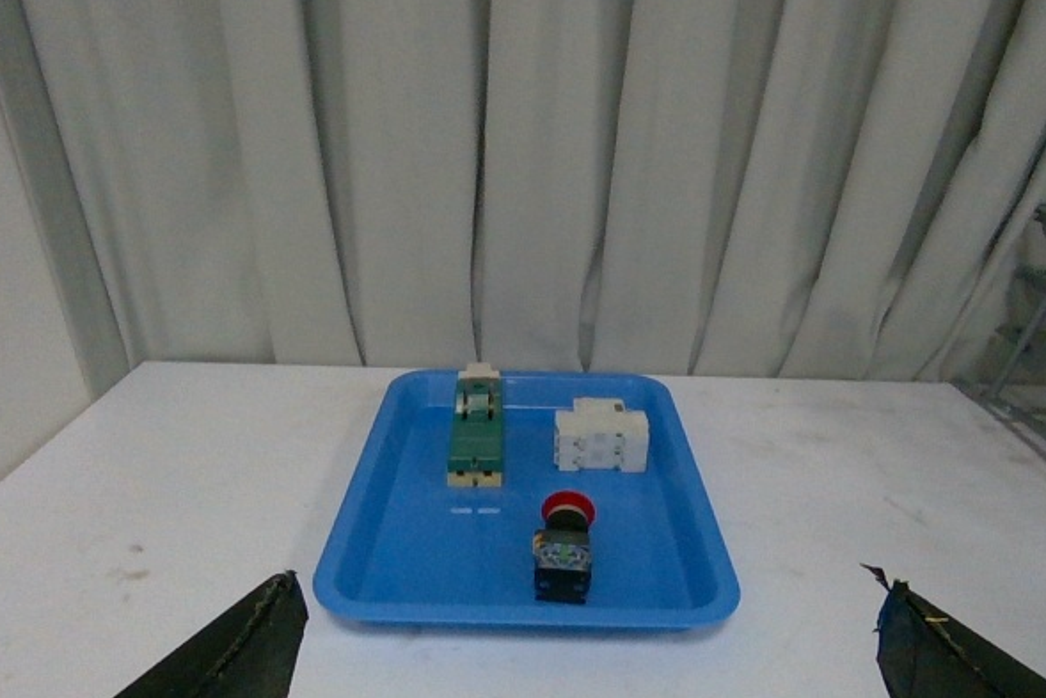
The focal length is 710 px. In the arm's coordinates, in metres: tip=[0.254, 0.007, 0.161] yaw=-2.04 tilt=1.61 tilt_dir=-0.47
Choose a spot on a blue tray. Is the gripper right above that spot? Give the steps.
Blue tray: at (419, 553)
Going straight down, the gripper lands: below the image
Error right in the image ≈ -0.070 m
Error up in the image ≈ 0.324 m
Image right, in the arm's axes = (cos(yaw), sin(yaw)) = (cos(-2.04), sin(-2.04)) = (-0.452, -0.892)
Image up, in the arm's axes = (-sin(yaw), cos(yaw)) = (0.892, -0.452)
Move = error right · image right + error up · image up = -0.070 · (-0.452, -0.892) + 0.324 · (0.892, -0.452) = (0.321, -0.084) m
Target = tip + move = (0.254, 0.007) + (0.321, -0.084) = (0.575, -0.077) m
Distance to move = √(0.321² + (-0.084)²) = 0.332 m
Lined up (within 0.02 m)? 0.332 ≥ 0.02, so no
